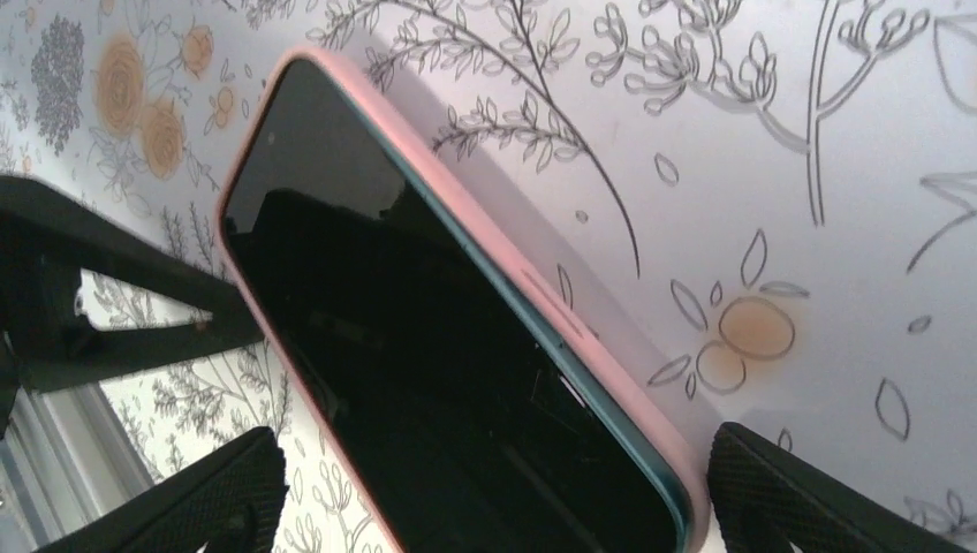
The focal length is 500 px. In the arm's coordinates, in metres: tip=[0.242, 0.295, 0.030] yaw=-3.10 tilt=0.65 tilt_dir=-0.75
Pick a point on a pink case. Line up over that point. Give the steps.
Pink case: at (336, 66)
Spot straight below the gripper: (521, 443)
Error right in the picture ≈ -0.051 m
Error up in the picture ≈ 0.090 m
Picture right, in the arm's axes = (cos(yaw), sin(yaw)) = (cos(-3.10), sin(-3.10)) = (-0.999, -0.042)
Picture up, in the arm's axes = (-sin(yaw), cos(yaw)) = (0.042, -0.999)
Move = error right × picture right + error up × picture up = -0.051 × (-0.999, -0.042) + 0.090 × (0.042, -0.999) = (0.055, -0.088) m
Goal = tip + move = (0.242, 0.295) + (0.055, -0.088) = (0.297, 0.207) m
Length of the move = √(0.055² + (-0.088)²) = 0.104 m
Lined up already (within 0.02 m)? 0.104 ≥ 0.02, so no
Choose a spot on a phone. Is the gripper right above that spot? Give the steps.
Phone: at (510, 452)
Spot straight below the gripper: (521, 443)
Error right in the picture ≈ -0.002 m
Error up in the picture ≈ -0.002 m
Picture right, in the arm's axes = (cos(yaw), sin(yaw)) = (cos(-3.10), sin(-3.10)) = (-0.999, -0.042)
Picture up, in the arm's axes = (-sin(yaw), cos(yaw)) = (0.042, -0.999)
Move = error right × picture right + error up × picture up = -0.002 × (-0.999, -0.042) + (-0.002) × (0.042, -0.999) = (0.002, 0.002) m
Goal = tip + move = (0.242, 0.295) + (0.002, 0.002) = (0.244, 0.297) m
Length of the move = √(0.002² + 0.002²) = 0.003 m
Lined up (within 0.02 m)? 0.003 < 0.02, so yes
